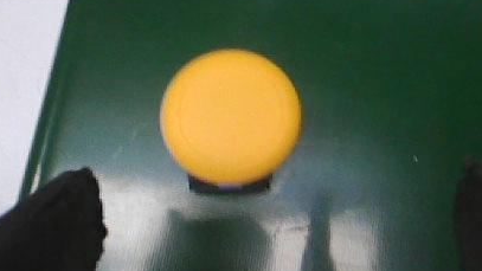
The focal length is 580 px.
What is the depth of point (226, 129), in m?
0.163
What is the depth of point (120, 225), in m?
0.221
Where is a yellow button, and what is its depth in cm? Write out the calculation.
Pixel: (230, 110)
Endpoints: (230, 50), (230, 185)
Span in pixels = 185 - 50 = 135 px
Real span: about 3.9 cm
Depth = focal length * real span / span in pixels = 580 * 3.9 / 135 = 16.8 cm
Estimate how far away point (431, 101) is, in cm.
24.1
